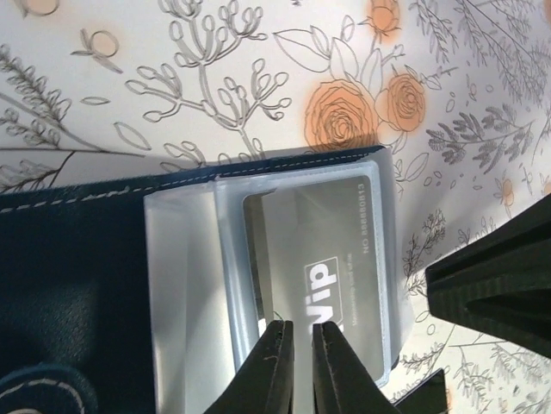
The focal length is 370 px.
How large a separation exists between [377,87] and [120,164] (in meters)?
0.11

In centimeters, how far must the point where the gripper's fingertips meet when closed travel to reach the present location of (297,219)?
4.3

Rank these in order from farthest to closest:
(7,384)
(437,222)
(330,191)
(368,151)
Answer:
1. (437,222)
2. (368,151)
3. (330,191)
4. (7,384)

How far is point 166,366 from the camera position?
0.381ft

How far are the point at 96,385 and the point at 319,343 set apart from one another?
71mm

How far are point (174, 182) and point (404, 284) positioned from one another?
118 mm

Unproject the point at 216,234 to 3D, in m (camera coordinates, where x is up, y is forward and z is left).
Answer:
(-0.009, 0.119, 0.018)

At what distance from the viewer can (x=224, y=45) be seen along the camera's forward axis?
0.12m

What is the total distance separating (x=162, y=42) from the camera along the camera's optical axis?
0.11 metres

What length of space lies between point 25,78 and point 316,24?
0.10m

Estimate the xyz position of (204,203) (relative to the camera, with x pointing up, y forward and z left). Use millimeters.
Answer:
(1, 116, 22)

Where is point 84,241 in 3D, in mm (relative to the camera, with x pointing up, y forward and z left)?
(-9, 105, 52)

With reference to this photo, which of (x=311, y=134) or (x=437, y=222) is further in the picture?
(x=437, y=222)

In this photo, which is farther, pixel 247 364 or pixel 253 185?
pixel 253 185

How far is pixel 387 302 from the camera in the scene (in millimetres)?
153

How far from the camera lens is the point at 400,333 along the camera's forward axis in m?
0.17

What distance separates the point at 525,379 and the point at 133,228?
28.2cm

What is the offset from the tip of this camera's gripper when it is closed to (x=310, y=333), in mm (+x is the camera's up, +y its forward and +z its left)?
(-11, 37, -5)

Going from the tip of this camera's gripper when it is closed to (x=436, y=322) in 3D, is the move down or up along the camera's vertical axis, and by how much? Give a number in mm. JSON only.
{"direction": "down", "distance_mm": 27}

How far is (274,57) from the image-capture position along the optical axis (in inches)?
5.22

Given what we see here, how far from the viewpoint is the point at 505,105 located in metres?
0.21

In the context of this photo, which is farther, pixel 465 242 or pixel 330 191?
pixel 465 242

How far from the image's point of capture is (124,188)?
11.0 cm

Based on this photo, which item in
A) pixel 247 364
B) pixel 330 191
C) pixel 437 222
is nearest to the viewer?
pixel 247 364

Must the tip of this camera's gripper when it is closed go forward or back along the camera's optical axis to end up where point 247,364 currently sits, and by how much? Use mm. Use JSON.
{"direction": "back", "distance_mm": 26}

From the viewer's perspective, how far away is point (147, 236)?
11.1 centimetres

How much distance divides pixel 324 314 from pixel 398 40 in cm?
12.3
